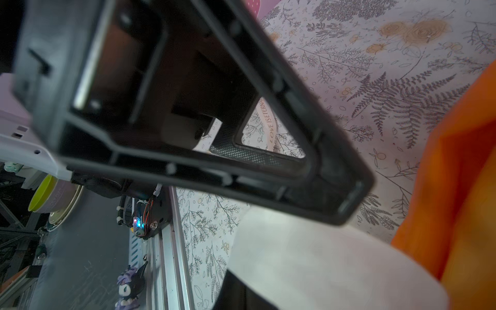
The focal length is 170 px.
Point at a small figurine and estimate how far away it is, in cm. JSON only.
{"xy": [131, 278], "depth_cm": 27.3}
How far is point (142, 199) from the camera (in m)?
0.359
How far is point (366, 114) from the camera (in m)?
0.234
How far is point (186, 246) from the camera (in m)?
0.288
